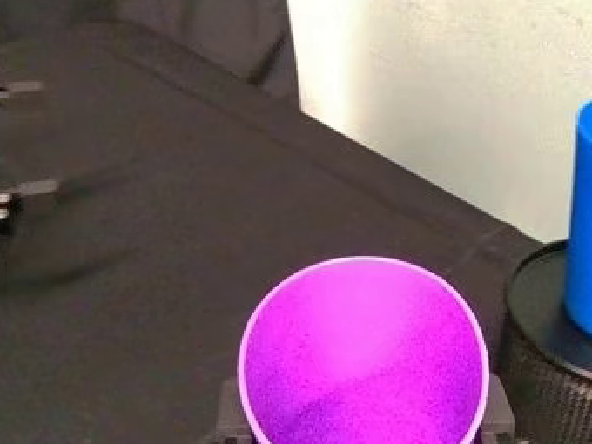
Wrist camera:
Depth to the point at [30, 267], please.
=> 45.9 cm.
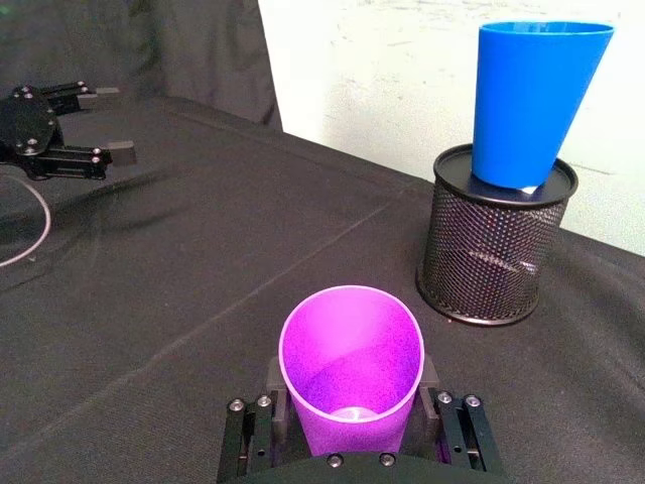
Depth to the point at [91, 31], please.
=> 66.9 cm.
